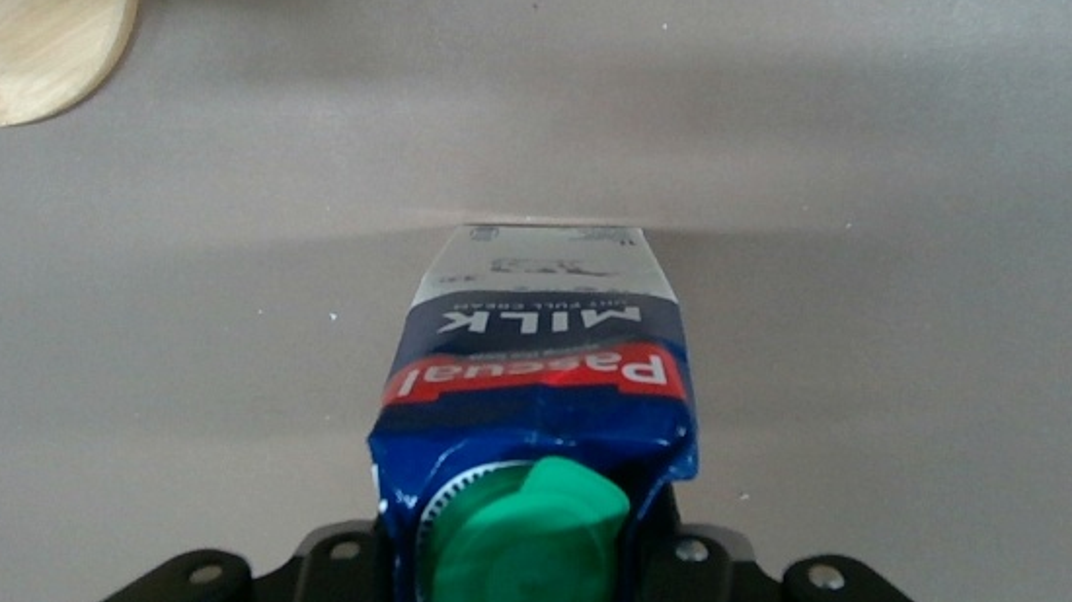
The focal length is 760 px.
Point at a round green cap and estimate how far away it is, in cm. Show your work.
Pixel: (525, 569)
Edges: (416, 568), (616, 568)
Apparent size = 616 - 416 = 200 px
Real size ≈ 3.1 cm
Depth = focal length × real size / apparent size = 760 × 3.1 / 200 = 11.8 cm
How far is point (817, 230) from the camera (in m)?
0.306
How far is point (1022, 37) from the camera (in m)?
0.291
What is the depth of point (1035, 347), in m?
0.320
